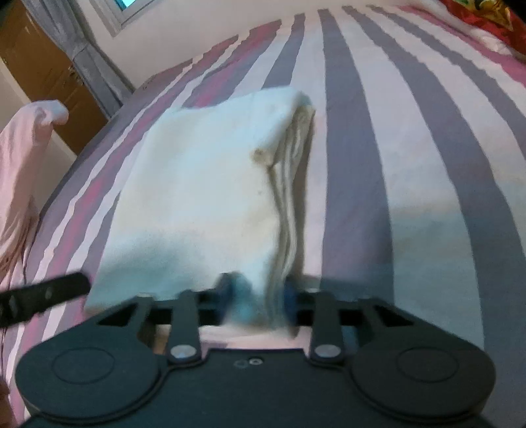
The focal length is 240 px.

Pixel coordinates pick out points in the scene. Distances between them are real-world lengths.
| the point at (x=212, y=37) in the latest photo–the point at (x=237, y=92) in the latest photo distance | 85 cm |
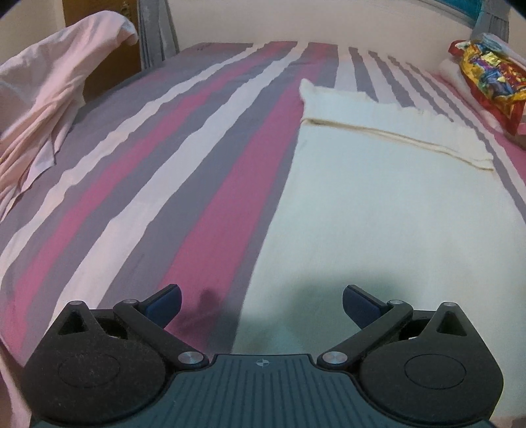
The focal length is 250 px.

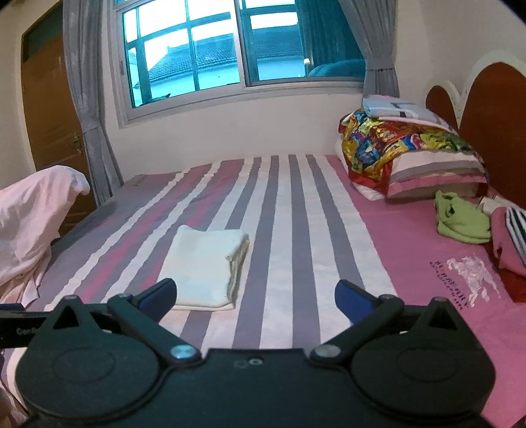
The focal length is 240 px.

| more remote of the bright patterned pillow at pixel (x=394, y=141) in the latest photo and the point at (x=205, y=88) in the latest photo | the point at (x=205, y=88) in the latest photo |
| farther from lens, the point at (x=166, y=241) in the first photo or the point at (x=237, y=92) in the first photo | the point at (x=237, y=92) in the first photo |
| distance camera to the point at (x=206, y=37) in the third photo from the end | 89 cm |
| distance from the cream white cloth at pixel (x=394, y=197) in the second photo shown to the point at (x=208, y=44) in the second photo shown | 124 cm |
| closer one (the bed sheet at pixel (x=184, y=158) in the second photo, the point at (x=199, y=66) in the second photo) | the bed sheet at pixel (x=184, y=158) in the second photo |
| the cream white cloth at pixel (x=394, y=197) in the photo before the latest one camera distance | 24 cm |
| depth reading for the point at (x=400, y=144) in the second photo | 32 cm |
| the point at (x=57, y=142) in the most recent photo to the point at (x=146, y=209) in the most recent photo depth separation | 45 cm |
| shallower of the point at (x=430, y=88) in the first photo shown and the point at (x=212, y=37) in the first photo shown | the point at (x=430, y=88) in the first photo shown |
